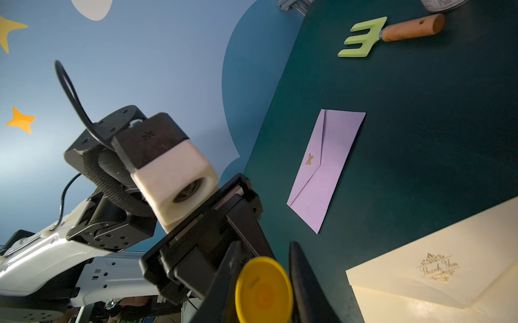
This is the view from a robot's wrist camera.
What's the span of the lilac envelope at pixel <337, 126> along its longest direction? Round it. 22 centimeters
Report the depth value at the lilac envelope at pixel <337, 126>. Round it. 36 centimeters
